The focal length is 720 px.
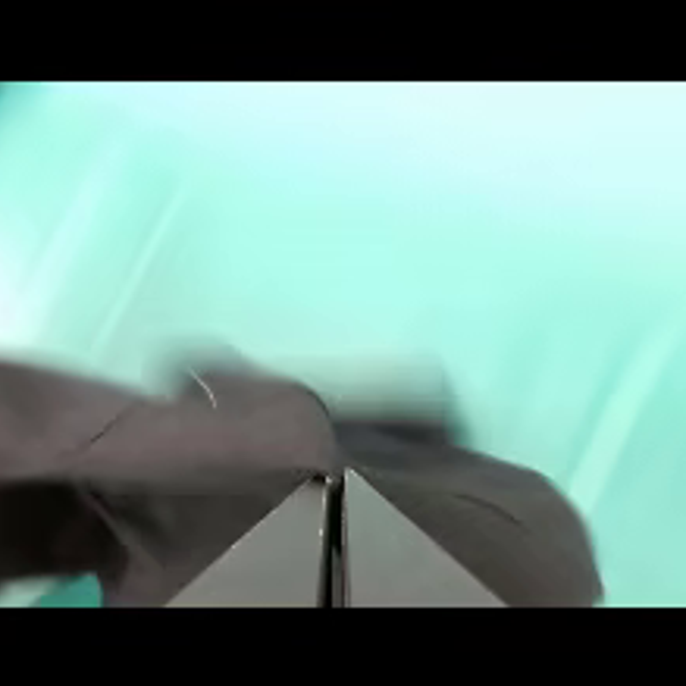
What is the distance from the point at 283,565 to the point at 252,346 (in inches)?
17.11

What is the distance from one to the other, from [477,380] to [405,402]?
0.166ft

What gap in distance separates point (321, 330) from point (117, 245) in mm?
208

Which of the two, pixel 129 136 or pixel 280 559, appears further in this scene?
pixel 129 136

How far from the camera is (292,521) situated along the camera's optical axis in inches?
5.27

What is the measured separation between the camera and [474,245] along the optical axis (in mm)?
523

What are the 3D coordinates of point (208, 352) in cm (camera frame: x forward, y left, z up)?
(55.2, 10.5, -0.7)

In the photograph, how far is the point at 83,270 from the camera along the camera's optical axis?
0.613 metres

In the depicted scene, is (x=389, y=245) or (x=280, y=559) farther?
(x=389, y=245)

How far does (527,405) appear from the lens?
0.478 m

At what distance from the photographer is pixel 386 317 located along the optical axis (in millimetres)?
524

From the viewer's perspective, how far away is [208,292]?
1.875 ft

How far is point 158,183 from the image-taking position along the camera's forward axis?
623 mm

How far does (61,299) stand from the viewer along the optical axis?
1.997ft

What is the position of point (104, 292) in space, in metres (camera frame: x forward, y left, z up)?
(0.599, 0.201, 0.043)

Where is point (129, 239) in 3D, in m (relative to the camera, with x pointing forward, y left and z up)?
(0.611, 0.183, 0.089)

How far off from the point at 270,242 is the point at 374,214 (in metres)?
0.085

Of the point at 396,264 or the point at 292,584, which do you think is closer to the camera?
the point at 292,584

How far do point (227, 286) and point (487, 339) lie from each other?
8.16 inches

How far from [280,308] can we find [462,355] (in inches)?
5.63

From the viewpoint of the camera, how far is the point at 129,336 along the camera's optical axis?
1.891ft
